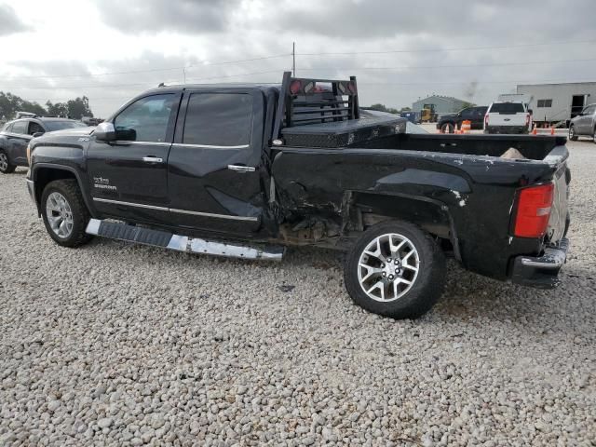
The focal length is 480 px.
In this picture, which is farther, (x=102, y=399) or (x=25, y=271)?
(x=25, y=271)

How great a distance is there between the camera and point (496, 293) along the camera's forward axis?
412 centimetres

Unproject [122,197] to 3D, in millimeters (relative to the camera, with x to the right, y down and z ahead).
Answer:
(-1787, -261, 4883)

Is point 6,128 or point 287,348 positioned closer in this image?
point 287,348

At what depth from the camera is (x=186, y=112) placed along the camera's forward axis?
449cm

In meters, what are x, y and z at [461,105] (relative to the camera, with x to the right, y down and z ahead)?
(22.70, -16.36, 66.62)

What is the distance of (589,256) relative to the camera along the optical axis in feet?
16.3

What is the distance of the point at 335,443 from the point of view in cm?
238

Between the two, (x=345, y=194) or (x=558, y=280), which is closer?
(x=558, y=280)

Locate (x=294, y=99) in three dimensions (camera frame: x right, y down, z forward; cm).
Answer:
(-3, -115, 445)

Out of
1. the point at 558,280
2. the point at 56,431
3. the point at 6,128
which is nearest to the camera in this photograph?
the point at 56,431

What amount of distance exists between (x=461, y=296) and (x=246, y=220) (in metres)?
1.97

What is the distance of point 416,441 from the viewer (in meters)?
2.39

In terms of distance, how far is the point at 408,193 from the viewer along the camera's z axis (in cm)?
346

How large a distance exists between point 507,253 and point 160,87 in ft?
11.7

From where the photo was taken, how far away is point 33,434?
247cm

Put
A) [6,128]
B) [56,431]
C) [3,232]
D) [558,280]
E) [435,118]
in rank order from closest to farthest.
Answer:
[56,431] → [558,280] → [3,232] → [6,128] → [435,118]

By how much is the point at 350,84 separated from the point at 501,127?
1709 cm

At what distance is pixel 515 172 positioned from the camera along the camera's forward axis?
3066mm

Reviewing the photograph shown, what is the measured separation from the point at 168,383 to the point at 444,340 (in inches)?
74.1

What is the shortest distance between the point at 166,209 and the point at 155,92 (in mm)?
1153

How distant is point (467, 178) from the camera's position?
3230 millimetres

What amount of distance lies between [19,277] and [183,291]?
1.74 m
